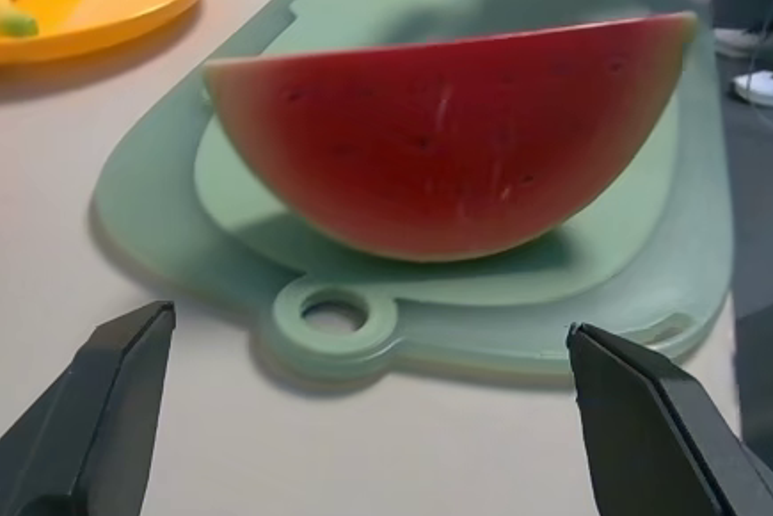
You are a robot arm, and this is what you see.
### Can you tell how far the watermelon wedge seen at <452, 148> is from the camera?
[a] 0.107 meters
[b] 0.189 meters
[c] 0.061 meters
[b]

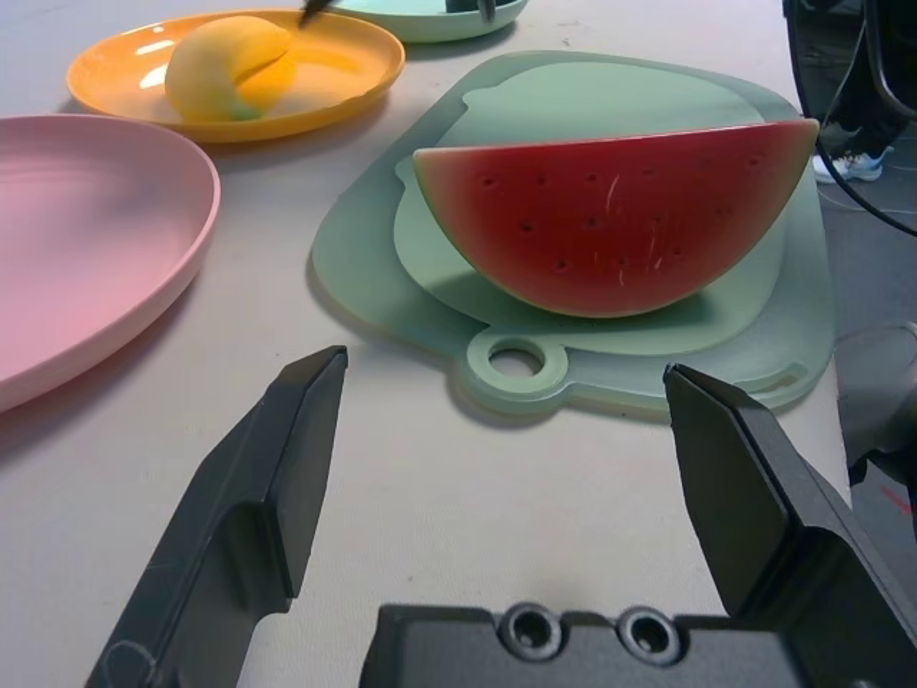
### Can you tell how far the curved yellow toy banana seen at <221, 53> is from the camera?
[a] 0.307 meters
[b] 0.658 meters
[a]

